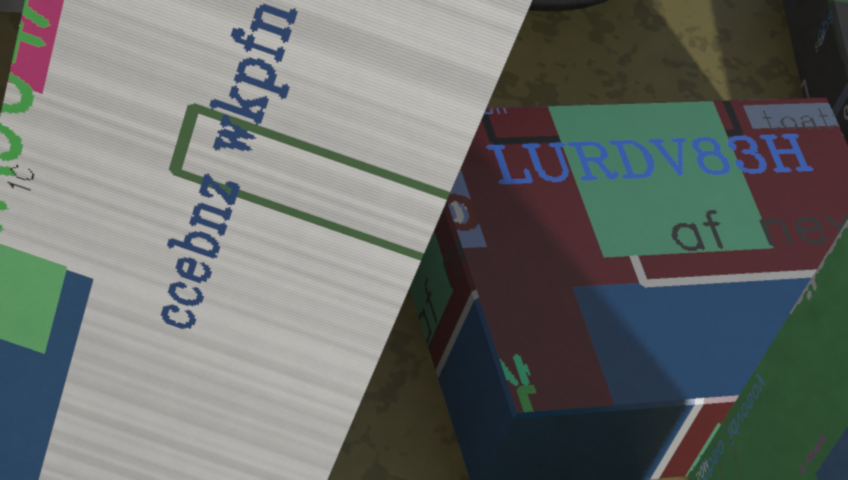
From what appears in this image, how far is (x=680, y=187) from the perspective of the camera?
53.6 centimetres

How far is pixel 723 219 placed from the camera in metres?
0.533

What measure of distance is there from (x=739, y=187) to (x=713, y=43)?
0.075 meters

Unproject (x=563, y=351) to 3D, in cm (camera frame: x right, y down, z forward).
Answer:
(2.7, 2.1, 50.0)

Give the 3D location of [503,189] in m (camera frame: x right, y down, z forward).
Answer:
(0.016, -0.010, 0.522)

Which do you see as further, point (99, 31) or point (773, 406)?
point (773, 406)

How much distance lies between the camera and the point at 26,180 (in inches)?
12.96

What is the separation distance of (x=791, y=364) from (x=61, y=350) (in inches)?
4.07

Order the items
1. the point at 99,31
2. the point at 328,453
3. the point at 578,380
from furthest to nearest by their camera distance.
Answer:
1. the point at 578,380
2. the point at 328,453
3. the point at 99,31

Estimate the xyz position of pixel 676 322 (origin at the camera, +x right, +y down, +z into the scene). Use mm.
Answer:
(50, 16, 513)

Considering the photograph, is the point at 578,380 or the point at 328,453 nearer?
the point at 328,453

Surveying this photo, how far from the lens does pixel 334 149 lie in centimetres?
31.3

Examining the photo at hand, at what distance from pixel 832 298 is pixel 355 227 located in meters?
0.076

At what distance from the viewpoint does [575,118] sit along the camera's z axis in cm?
54.0

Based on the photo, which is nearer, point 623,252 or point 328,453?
point 328,453

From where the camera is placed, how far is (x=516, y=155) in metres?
0.529

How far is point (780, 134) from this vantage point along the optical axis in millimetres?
553

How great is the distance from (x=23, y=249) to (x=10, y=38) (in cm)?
21.9

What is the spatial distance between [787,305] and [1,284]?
219 mm

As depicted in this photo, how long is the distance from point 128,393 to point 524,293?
6.35 inches

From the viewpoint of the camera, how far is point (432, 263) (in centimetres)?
52.3

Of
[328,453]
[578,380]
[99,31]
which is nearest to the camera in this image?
[99,31]

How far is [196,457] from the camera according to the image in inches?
14.37
